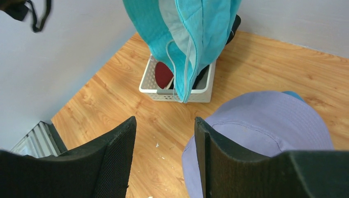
### Forward distance along the approach axis, fingertips to the white plastic lattice basket seen at (201, 96)?
Approximately 237 mm

### From the tips of the fingers, how far is it to the dark red fabric hat seen at (164, 74)?
Approximately 408 mm

### to reach the lavender fabric bucket hat seen at (263, 124) do the jaws go right?
Yes

### If the gripper moves 20 mm in the direction it points, is it still short of the lavender fabric bucket hat seen at (263, 124), or not?
Yes

### Side offset from my fingertips to the white plastic lattice basket seen at (201, 96)?
Right 83 mm

